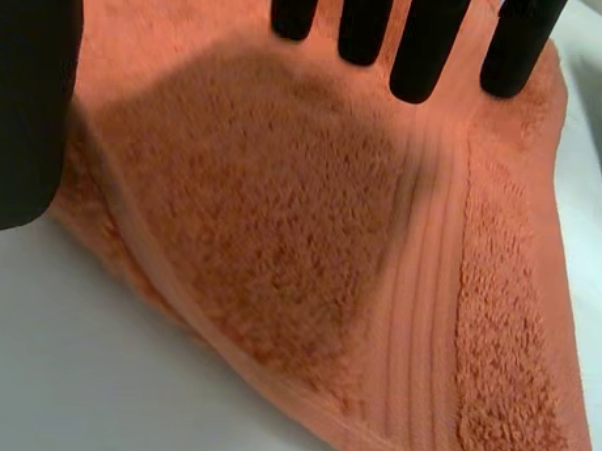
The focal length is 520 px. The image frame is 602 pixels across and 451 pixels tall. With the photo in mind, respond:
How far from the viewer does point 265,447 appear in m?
0.134

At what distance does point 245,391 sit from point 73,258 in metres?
0.059

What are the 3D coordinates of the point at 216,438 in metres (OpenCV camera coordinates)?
(-0.021, 0.053, 0.130)

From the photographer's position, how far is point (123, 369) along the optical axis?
0.427 feet

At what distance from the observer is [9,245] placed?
134 mm

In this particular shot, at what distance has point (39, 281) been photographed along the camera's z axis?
5.23 inches

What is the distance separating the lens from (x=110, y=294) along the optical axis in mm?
138

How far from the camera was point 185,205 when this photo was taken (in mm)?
159

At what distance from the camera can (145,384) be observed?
0.130m

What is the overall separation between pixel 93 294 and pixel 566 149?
0.266m

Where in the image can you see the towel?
(304, 232)

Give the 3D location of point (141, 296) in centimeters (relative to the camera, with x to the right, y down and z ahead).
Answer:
(-4.3, 1.9, 13.8)

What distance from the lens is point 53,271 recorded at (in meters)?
0.135
